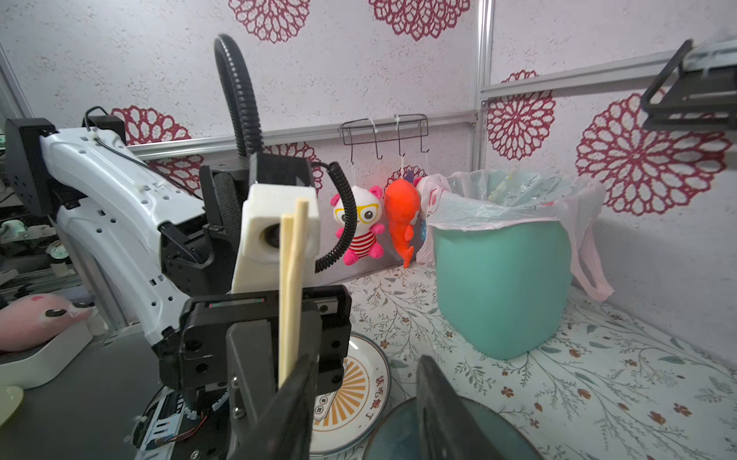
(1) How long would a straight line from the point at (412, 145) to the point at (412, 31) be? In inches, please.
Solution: 10.5 inches.
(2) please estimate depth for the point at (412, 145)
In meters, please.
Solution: 0.732 meters.
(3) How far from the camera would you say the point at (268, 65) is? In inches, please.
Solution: 22.9 inches.
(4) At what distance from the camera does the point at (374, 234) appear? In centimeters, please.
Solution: 69.4 centimeters.
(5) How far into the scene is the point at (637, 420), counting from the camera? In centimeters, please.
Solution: 33.9 centimeters.
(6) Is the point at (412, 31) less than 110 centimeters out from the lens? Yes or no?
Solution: Yes.
